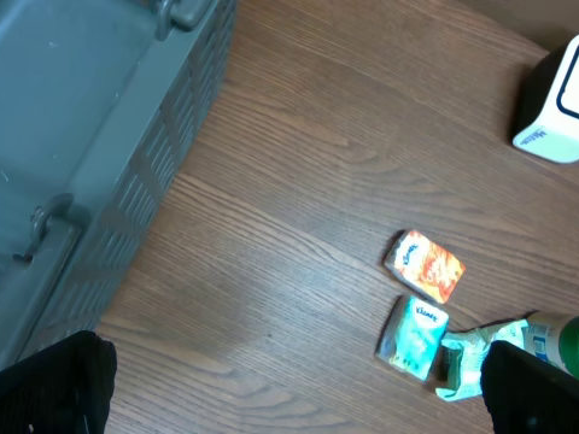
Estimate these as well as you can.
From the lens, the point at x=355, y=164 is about 458 mm away.
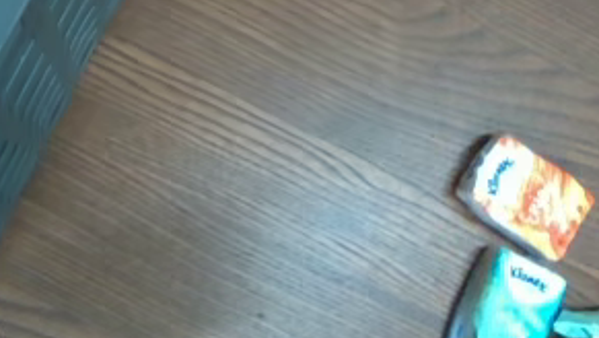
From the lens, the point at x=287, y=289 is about 426 mm away.
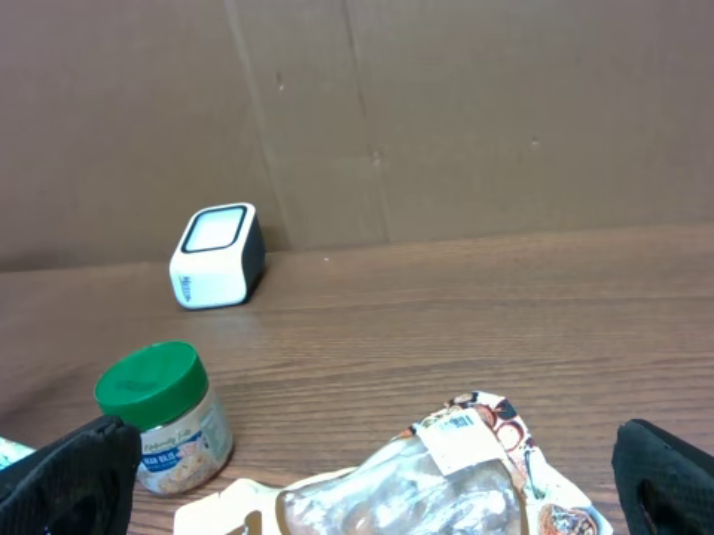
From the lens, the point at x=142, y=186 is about 727 mm away.
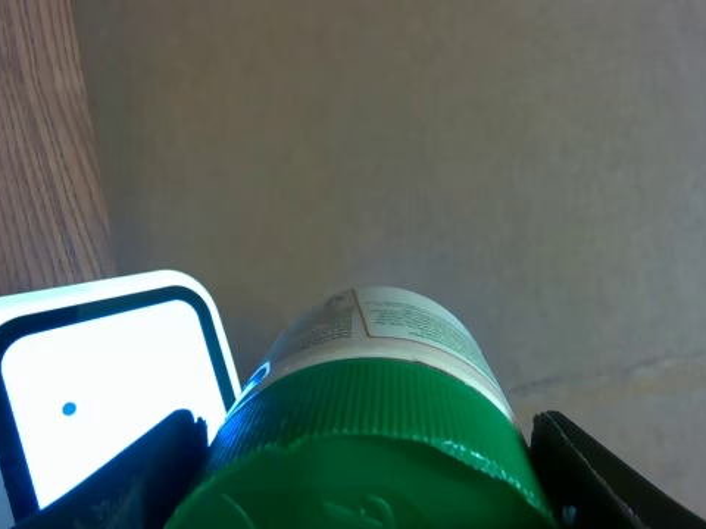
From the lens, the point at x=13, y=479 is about 137 mm away.
